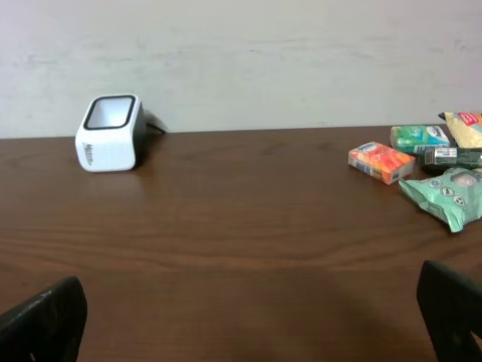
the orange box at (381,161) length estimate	0.079 m.
